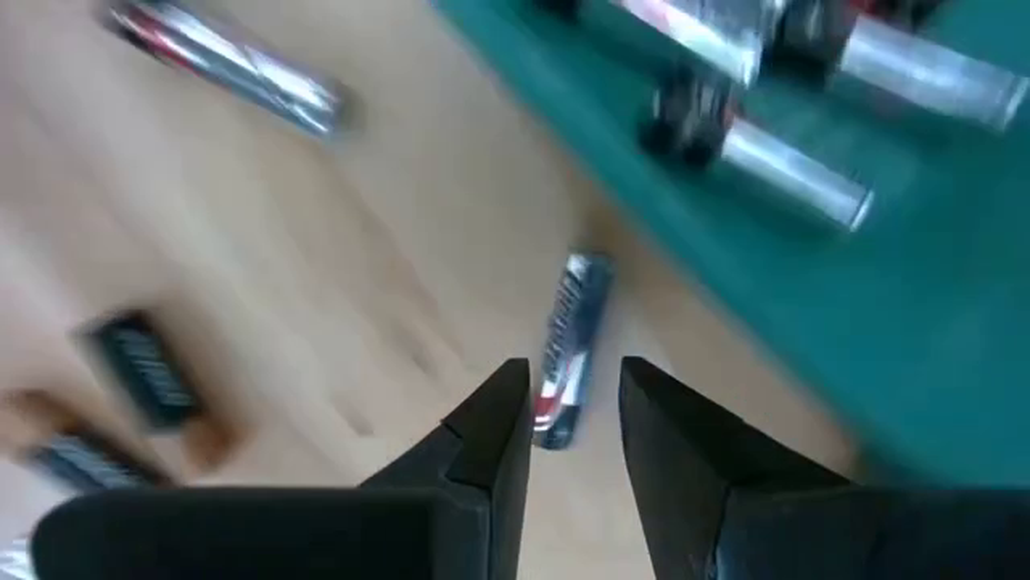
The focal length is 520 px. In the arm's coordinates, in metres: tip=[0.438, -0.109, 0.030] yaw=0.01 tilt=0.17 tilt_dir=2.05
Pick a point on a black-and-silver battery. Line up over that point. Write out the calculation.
Black-and-silver battery: at (181, 37)
Spot straight below the gripper: (571, 351)
Offset right in the image ≈ -0.090 m
Offset up in the image ≈ 0.074 m
Image right, in the arm's axes = (cos(yaw), sin(yaw)) = (cos(0.01), sin(0.01)) = (1.000, 0.010)
Image up, in the arm's axes = (-sin(yaw), cos(yaw)) = (-0.010, 1.000)
Move = offset right * image right + offset up * image up = -0.090 * (1.000, 0.010) + 0.074 * (-0.010, 1.000) = (-0.091, 0.073) m
Goal = tip + move = (0.438, -0.109) + (-0.091, 0.073) = (0.347, -0.036) m
Length of the move = sqrt((-0.091)^2 + 0.073^2) = 0.117 m
Lined up already (within 0.02 m)? 0.117 >= 0.02, so no
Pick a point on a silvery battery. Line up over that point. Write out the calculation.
Silvery battery: at (573, 323)
Spot straight below the gripper: (571, 351)
Offset right in the image ≈ 0.001 m
Offset up in the image ≈ 0.007 m
Image right, in the arm's axes = (cos(yaw), sin(yaw)) = (cos(0.01), sin(0.01)) = (1.000, 0.010)
Image up, in the arm's axes = (-sin(yaw), cos(yaw)) = (-0.010, 1.000)
Move = offset right * image right + offset up * image up = 0.001 * (1.000, 0.010) + 0.007 * (-0.010, 1.000) = (0.001, 0.007) m
Goal = tip + move = (0.438, -0.109) + (0.001, 0.007) = (0.439, -0.102) m
Length of the move = sqrt(0.001^2 + 0.007^2) = 0.007 m
Lined up already (within 0.02 m)? 0.007 < 0.02, so yes
